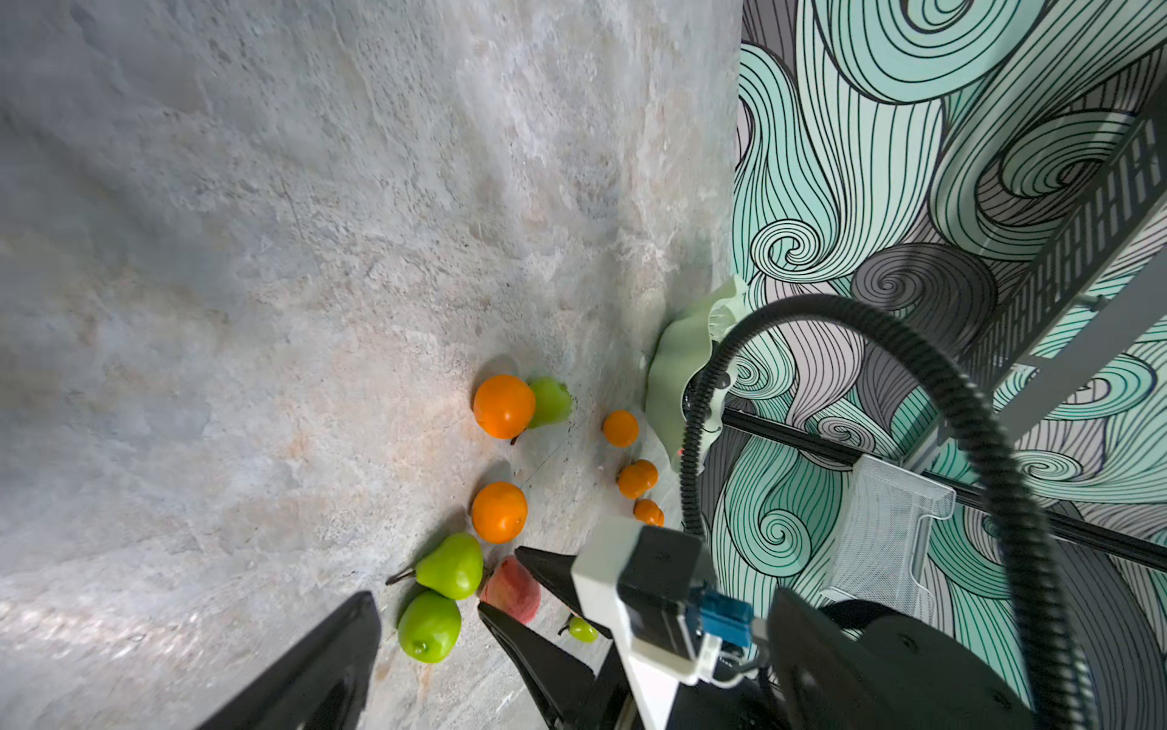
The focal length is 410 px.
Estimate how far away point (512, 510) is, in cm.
23.6
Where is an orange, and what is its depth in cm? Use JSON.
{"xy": [500, 503], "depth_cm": 23.5}
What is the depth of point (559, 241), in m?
0.256
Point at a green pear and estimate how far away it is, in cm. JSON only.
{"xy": [447, 569], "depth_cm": 21.1}
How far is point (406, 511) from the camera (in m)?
0.204
